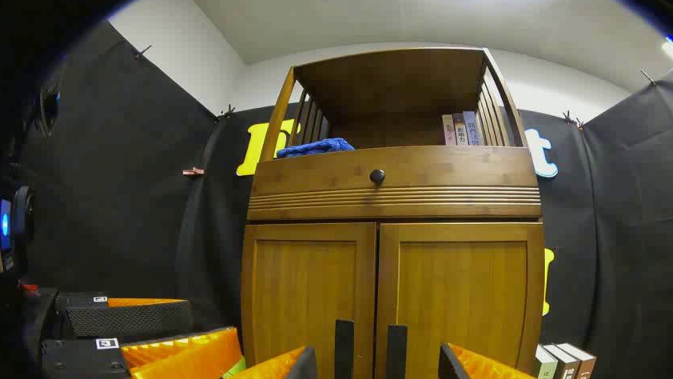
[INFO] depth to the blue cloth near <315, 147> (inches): 23.0
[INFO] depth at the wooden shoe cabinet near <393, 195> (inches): 16.8
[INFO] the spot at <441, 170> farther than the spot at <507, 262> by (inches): 3.9
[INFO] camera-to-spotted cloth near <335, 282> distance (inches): spotted cloth not found
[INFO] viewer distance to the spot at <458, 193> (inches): 15.3
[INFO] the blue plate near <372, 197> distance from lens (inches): not in this picture
